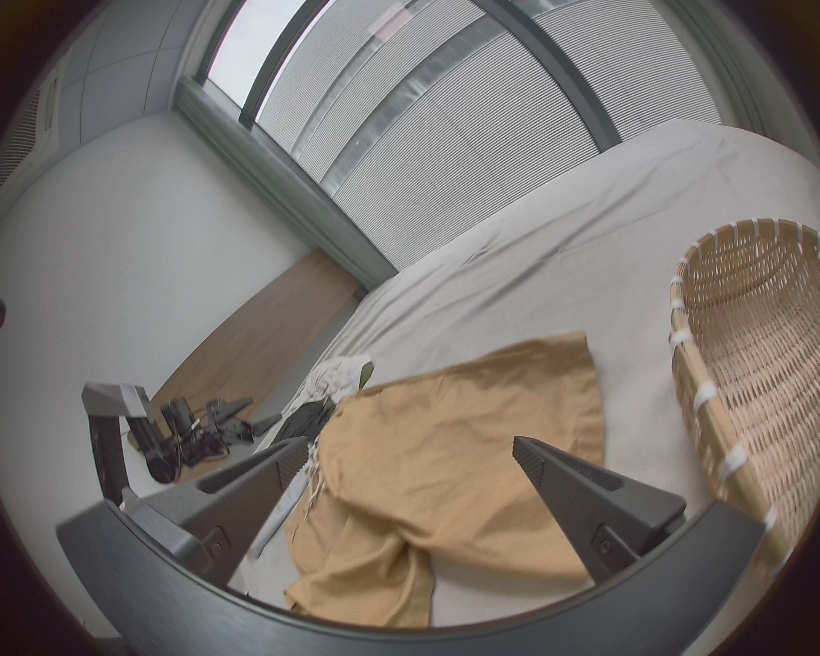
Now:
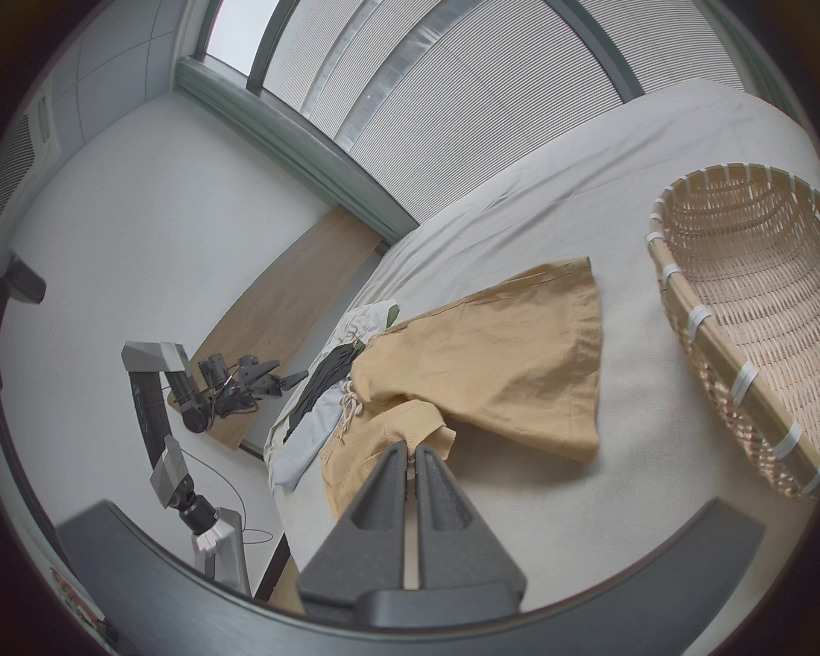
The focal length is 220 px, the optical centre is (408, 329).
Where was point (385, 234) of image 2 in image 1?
[364, 280]
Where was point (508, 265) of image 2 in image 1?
[492, 331]
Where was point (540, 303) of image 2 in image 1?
[531, 384]
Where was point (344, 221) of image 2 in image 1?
[322, 265]
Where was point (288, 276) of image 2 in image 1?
[260, 318]
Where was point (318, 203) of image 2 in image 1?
[298, 244]
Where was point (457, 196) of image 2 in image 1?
[436, 245]
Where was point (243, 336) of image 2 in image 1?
[209, 379]
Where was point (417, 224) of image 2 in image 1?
[395, 272]
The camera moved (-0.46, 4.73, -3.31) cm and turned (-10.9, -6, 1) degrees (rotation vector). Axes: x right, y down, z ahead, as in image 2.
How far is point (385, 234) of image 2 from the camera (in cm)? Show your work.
In image 1: (364, 280)
Lens distortion: small
With the camera's turn undone = (364, 280) rotated by (10.9, 6, -1) degrees = (384, 235)
Parallax in x = 384 − 385 = -1 px, too small to triangulate
Depth ≈ 142.7 cm
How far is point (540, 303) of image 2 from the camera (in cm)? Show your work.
In image 1: (531, 384)
Lens distortion: too large to triangulate
Depth ≈ 23.3 cm
